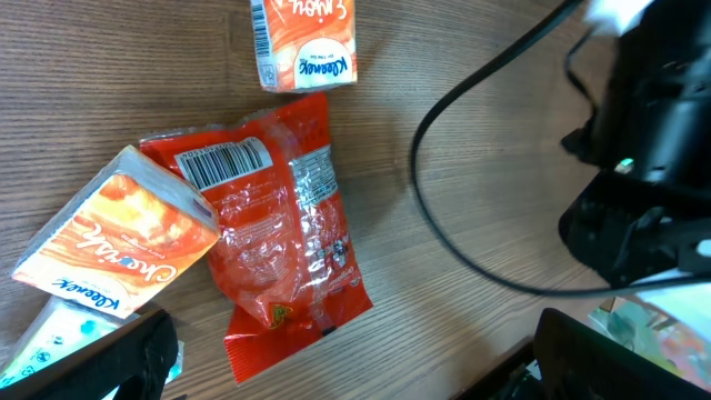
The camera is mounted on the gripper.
**Question:** Checking: how far is the red packet at pixel column 278, row 222 from my camera right now? I need it in inches.
**Answer:** 7.9

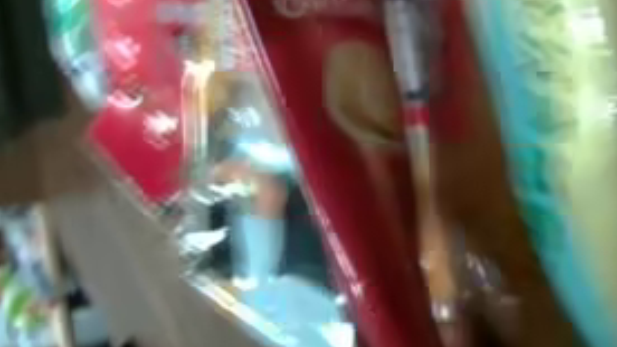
**Question:** Checking: how far is the red wrapper at pixel column 358, row 189 from my camera right now? I need it in inches.
**Answer:** 4.0

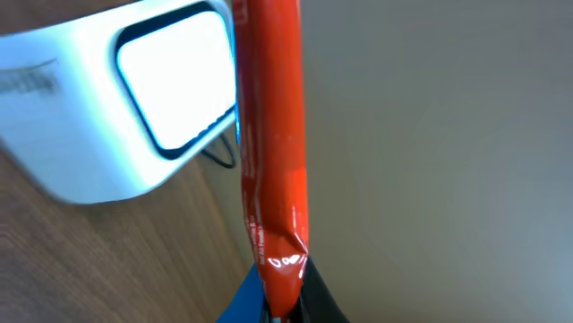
**Question:** Checking: how far is point column 172, row 41 from my camera right now? I need it in inches.
**Answer:** 6.0

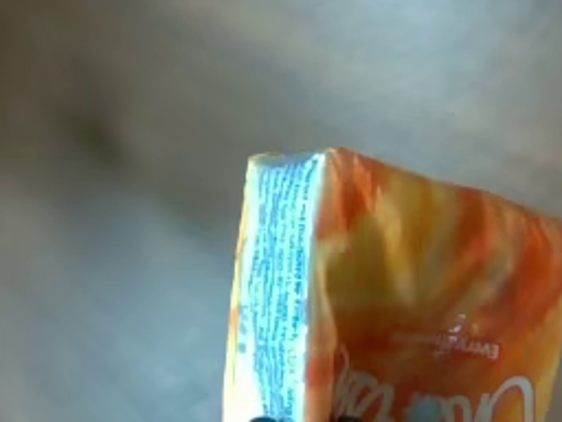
**Question:** Checking: how far is point column 334, row 38 from my camera right now? I need it in inches.
**Answer:** 9.8

